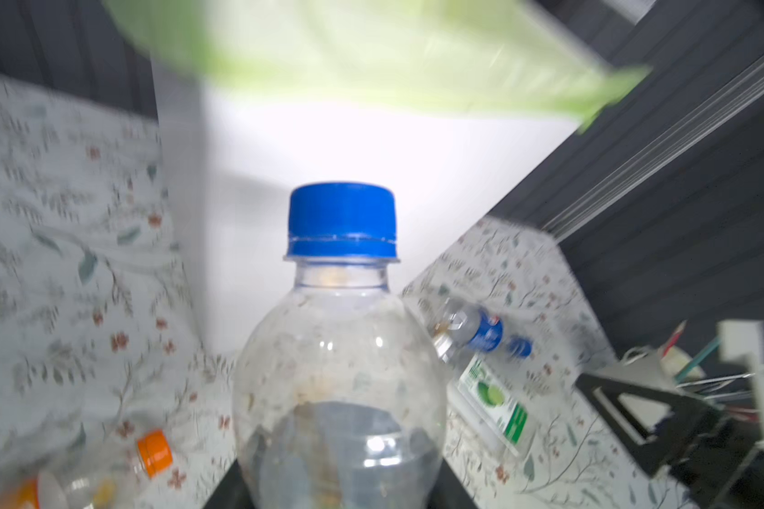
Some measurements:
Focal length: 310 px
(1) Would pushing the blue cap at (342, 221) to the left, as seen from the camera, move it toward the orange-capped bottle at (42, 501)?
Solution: yes
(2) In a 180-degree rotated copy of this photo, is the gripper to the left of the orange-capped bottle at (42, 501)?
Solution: yes
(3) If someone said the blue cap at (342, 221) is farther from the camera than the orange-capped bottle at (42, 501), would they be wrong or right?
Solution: wrong
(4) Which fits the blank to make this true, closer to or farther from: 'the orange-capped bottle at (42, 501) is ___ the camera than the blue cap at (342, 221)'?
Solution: farther from
